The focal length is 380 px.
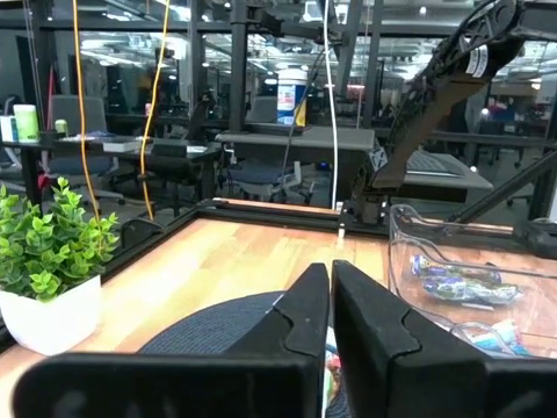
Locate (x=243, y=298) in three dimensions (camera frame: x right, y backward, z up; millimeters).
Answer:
(-45, -483, -116)

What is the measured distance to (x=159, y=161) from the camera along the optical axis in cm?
203.3

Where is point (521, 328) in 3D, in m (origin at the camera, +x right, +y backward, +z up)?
(0.293, -0.441, -0.143)

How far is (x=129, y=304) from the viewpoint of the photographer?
1.525 ft

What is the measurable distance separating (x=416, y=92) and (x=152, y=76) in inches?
133.69

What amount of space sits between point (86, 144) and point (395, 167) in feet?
5.913

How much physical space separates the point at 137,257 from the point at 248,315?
0.245 metres

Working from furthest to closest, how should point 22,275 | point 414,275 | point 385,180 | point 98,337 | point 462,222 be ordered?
point 462,222 → point 385,180 → point 414,275 → point 98,337 → point 22,275

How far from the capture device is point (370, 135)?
1.188m

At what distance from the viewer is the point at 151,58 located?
136.29 inches

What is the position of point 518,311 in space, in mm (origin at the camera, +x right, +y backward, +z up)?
(306, -468, -131)

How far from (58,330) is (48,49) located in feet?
13.067

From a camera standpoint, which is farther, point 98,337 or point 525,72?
point 525,72

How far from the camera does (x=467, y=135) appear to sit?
10.812ft

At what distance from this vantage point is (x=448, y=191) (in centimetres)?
100.1

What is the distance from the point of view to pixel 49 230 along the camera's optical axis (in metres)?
0.329

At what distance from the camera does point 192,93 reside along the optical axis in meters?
3.446

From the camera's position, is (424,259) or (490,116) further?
(490,116)

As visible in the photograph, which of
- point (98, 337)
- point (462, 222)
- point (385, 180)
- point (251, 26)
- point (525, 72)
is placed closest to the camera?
point (98, 337)

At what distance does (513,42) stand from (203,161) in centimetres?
178.0

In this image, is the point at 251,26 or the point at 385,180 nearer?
the point at 385,180

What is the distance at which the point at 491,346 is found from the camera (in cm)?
37.0

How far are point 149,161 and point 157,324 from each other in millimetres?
1754
